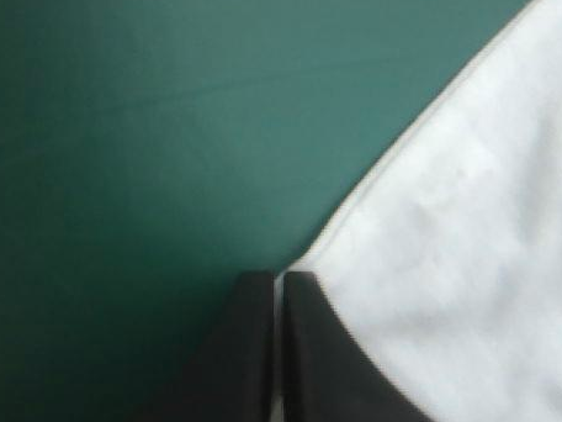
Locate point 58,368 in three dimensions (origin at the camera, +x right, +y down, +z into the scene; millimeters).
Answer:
(-41, 29, 116)

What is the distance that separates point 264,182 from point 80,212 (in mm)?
36

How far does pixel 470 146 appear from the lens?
5.13 inches

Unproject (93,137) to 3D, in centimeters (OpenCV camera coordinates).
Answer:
(-3.7, -1.4, 11.8)

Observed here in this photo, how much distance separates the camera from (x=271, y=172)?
124mm

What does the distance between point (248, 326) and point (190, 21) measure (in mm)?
64

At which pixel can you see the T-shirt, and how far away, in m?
(528, 260), 0.131 m

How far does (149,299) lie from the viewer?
119mm

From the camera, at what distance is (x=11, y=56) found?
0.383ft

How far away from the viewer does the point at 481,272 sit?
0.421ft

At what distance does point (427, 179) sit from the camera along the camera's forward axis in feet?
0.420

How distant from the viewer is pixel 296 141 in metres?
0.125

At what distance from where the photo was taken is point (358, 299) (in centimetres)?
12.4

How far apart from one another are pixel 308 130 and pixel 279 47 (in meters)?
0.019

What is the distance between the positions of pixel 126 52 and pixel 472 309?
0.287 ft
